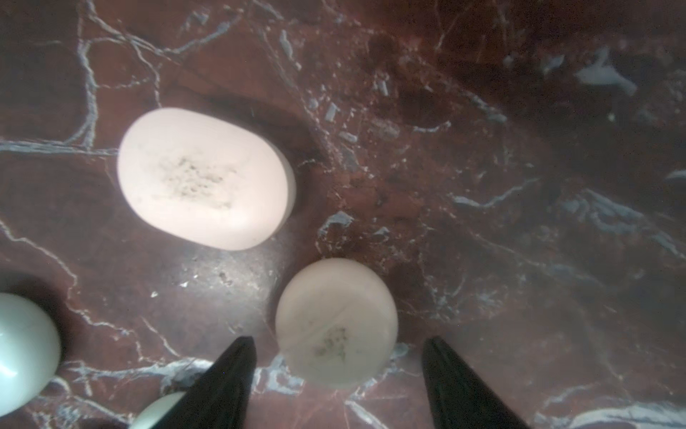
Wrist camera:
How far away from the viewer does the round-looking peach-pink case sit in mm? Write numbers in words. -> ninety millimetres
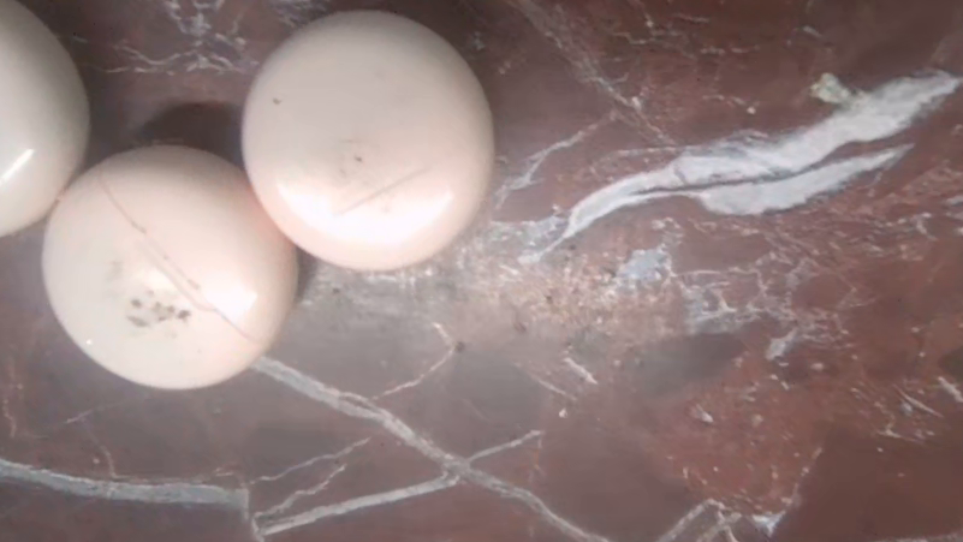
How far away from the viewer does the pink earphones sit in mm? Write numbers in words. -> one hundred fifty-six millimetres
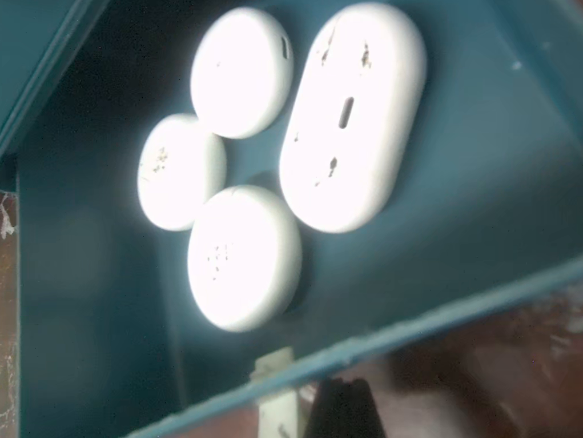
How far away from the viewer does the white earphone cases sit in mm? Write numbers in words. -> one hundred eight millimetres
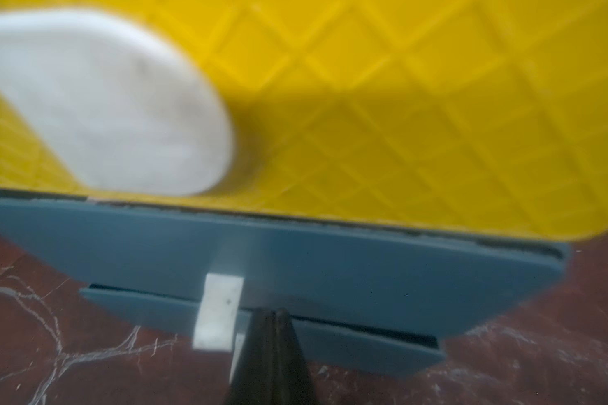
How far away from the viewer does the white tab handle sit in mm? Write numbers in words. -> ninety-three millimetres
